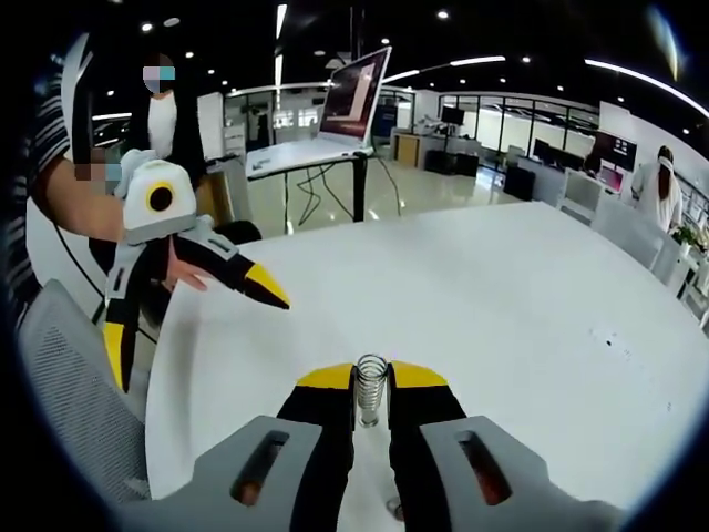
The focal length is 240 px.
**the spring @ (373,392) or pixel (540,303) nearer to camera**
The spring @ (373,392).

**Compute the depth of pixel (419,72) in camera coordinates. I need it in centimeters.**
Pixel (419,72) sits about 430.7 centimeters away.

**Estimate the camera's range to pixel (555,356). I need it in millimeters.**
The depth is 200 millimeters.

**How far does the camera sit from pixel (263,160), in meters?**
It's roughly 0.452 meters from the lens.

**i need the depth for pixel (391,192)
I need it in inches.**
I'd say 129.7 inches.

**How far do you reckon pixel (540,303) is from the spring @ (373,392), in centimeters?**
Close to 30.9 centimeters.

